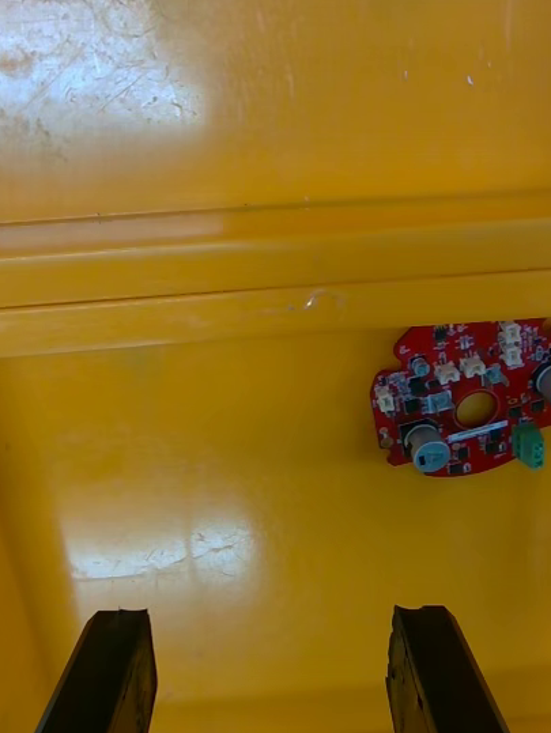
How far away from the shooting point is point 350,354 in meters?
0.23

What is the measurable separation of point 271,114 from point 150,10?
55 mm

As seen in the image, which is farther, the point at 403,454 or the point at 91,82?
the point at 403,454

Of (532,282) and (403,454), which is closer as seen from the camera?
(532,282)

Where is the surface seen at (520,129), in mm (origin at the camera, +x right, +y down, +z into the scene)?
(96, -93, 209)

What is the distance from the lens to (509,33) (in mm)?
197

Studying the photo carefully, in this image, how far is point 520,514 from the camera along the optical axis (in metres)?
0.27

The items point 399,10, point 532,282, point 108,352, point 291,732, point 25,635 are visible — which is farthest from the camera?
point 291,732

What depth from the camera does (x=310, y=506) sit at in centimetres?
25.9

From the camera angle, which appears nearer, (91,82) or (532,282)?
(532,282)

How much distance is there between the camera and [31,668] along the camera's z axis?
0.895ft

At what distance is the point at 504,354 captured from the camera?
22.4 centimetres

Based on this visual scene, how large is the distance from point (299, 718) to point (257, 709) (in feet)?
0.09

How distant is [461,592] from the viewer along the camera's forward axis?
0.28m

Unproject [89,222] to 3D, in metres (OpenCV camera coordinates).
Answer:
(-0.073, -0.056, 0.209)

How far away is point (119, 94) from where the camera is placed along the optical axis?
19.7 cm

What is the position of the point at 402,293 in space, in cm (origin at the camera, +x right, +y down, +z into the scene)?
(3.8, -2.2, 16.1)

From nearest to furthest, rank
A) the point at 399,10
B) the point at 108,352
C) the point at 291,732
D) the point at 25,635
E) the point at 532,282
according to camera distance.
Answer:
the point at 532,282, the point at 399,10, the point at 108,352, the point at 25,635, the point at 291,732

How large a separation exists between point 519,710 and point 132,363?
1.003 ft

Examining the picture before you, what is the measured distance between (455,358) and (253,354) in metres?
0.09

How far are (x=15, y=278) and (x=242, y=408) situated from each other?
113 mm

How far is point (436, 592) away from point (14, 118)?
29.3cm

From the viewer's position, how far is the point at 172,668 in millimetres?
290
